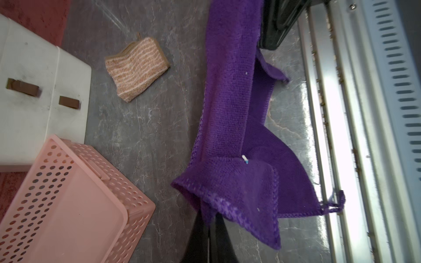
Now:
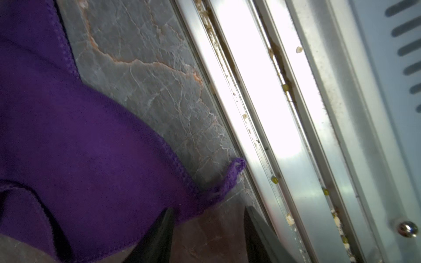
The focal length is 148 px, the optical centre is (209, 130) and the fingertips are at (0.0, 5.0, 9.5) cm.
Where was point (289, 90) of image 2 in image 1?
[357, 171]
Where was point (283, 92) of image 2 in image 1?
[354, 171]
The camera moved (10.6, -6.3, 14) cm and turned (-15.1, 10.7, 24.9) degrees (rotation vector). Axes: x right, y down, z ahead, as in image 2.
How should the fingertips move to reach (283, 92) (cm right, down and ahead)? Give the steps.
Same point in image 1: (354, 171)
Lens distortion: small
With the camera's turn undone = (354, 171) rotated by (15.1, -10.7, -24.9) degrees = (305, 79)
Parallax in x = 305 - 283 = 22 px
Pixels from centre = 305 - 209 = 96 px
Depth = (focal length * move right - pixels from centre * move ahead) / parallax = (148 * 10.6 - 96 * 14) / 22 = (1568.8 - 1344) / 22 = 224.8 / 22 = 10.2 cm
Right of the camera ~ 5.1 cm
Down from the camera ~ -2.4 cm
Offset = (right, down, depth) - fingertips = (5.1, -2.4, 10.2) - (0.0, 5.0, 9.5) = (5.1, -7.4, 0.7) cm
Between the fingers? no
